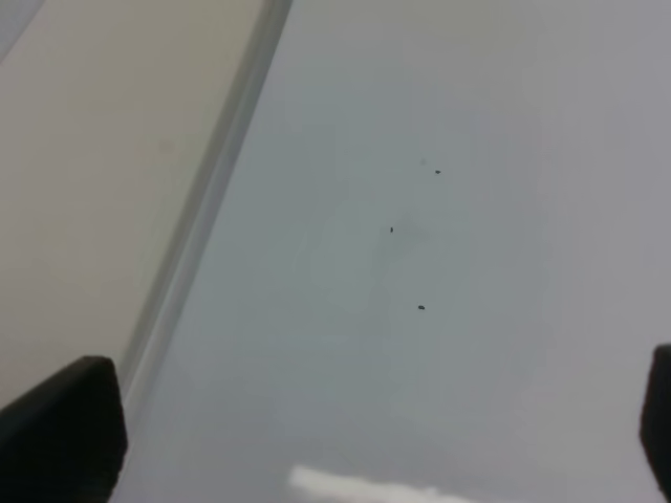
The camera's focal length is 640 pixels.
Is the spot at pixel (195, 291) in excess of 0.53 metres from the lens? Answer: No
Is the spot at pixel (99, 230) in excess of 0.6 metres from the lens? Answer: No
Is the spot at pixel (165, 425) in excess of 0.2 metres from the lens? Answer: Yes
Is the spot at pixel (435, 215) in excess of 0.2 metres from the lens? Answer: Yes
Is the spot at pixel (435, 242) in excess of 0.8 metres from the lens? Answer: No
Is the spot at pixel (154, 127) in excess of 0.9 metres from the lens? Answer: No
